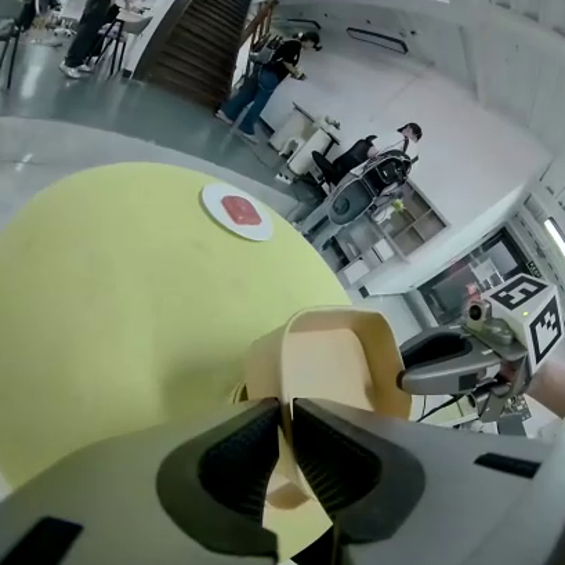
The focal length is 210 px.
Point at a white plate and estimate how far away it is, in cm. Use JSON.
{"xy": [212, 196], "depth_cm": 33.7}
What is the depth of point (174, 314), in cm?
20.3
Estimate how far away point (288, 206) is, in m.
2.055
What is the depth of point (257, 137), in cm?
262.8
